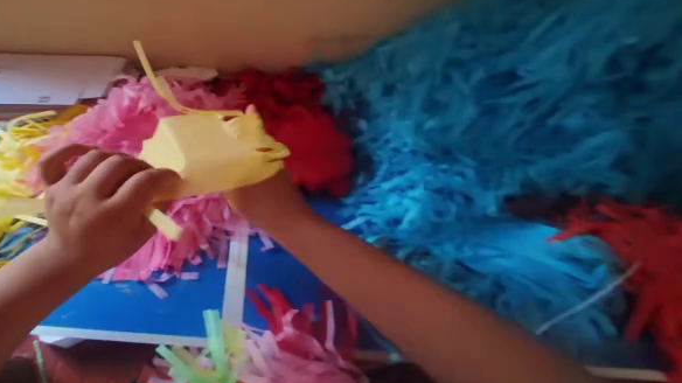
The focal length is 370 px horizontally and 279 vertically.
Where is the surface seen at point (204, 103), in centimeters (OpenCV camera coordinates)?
(-18.9, -16.6, 48.7)

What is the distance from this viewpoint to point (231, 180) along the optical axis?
272 millimetres

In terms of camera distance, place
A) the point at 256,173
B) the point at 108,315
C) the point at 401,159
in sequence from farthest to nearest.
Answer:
the point at 401,159, the point at 108,315, the point at 256,173

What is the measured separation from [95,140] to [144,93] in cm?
12.3

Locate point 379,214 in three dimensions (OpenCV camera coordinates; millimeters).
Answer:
(45, 38, 528)

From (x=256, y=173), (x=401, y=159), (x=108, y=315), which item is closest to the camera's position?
(x=256, y=173)

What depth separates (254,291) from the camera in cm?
43.5

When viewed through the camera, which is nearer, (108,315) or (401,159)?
(108,315)

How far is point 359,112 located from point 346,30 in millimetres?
190

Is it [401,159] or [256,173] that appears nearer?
[256,173]

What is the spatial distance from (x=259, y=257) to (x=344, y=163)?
208 millimetres

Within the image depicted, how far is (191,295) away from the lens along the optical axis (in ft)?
1.348

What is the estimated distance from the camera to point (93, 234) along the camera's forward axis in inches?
8.10

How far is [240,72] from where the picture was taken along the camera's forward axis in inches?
25.92

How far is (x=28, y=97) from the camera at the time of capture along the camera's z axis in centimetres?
47.8

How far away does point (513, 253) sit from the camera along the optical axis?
0.519m

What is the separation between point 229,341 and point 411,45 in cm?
55.6

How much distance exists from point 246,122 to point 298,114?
258mm

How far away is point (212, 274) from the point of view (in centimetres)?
43.2

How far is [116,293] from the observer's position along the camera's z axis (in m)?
0.391

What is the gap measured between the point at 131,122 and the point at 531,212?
55.9 cm

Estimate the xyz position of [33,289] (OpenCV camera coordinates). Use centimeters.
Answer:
(-20.2, 9.1, 21.1)
